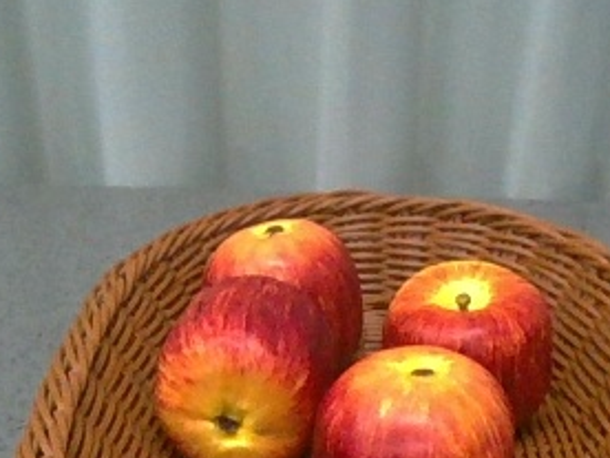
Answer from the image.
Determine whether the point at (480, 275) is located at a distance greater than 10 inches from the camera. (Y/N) Y.
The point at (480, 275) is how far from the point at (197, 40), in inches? Around 15 inches.
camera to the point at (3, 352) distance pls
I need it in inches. Around 17 inches.
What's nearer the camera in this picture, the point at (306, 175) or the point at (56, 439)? The point at (56, 439).
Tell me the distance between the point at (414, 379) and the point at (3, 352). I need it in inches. Around 10 inches.
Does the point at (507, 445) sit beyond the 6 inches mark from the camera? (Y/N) Y.
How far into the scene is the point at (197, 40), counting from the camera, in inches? Around 26 inches.
